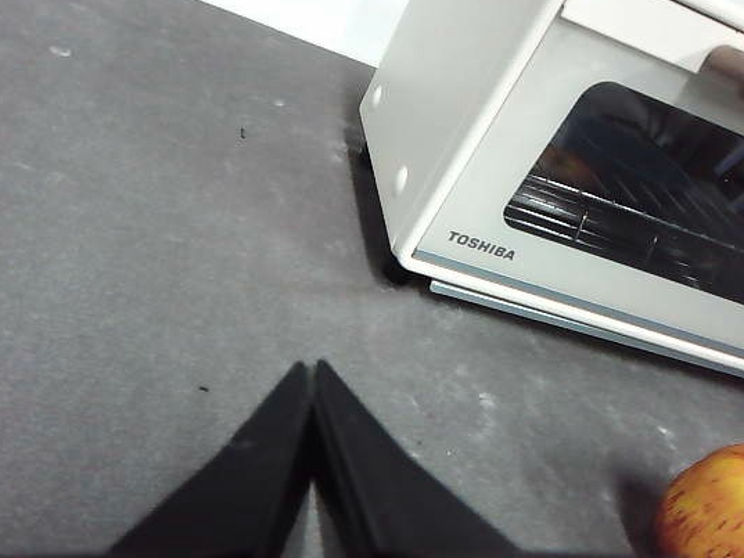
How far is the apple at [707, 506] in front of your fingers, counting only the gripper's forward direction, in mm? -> 98 mm
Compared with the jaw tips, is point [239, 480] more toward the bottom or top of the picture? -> bottom
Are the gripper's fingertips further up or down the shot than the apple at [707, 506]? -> up
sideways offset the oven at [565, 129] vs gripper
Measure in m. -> right by 0.123 m
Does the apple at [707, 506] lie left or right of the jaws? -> right
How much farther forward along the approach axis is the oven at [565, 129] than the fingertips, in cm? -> 20.1 cm
